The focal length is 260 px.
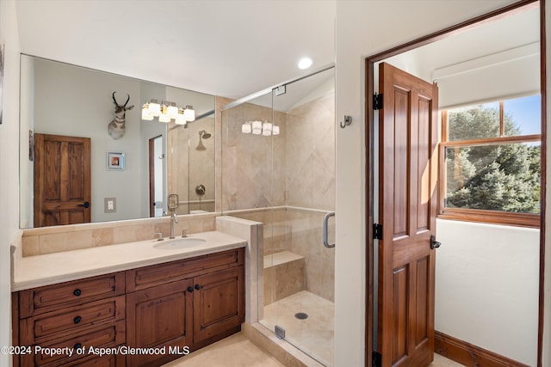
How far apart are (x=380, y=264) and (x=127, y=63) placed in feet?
8.33

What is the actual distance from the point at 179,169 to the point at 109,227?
0.84 meters

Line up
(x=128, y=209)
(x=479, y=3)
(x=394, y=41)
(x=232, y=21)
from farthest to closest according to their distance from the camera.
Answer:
(x=128, y=209) → (x=232, y=21) → (x=394, y=41) → (x=479, y=3)

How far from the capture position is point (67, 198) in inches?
83.8

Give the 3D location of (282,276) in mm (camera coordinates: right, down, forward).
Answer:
(81, 1035, 2912)

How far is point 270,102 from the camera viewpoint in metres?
2.80

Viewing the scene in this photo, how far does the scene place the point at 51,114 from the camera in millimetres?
2078

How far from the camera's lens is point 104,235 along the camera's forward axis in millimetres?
2303

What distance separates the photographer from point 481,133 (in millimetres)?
2043

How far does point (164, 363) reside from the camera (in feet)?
6.83

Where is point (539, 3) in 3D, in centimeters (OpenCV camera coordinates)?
(101, -69, 100)

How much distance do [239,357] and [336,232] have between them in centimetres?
141

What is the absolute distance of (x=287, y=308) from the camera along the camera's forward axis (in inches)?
107

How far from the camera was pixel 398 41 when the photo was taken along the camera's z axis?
1364 millimetres

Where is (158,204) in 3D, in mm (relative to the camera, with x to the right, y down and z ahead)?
(-1171, 207, 2625)

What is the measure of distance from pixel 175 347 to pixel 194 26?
101 inches

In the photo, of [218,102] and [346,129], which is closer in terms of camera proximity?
[346,129]

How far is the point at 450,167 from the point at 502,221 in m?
0.55

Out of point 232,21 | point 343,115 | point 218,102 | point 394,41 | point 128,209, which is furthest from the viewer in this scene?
point 218,102

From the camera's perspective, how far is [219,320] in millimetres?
2373

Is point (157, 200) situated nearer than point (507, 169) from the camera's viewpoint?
No

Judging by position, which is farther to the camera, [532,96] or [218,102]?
[218,102]

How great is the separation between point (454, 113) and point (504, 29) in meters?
0.63
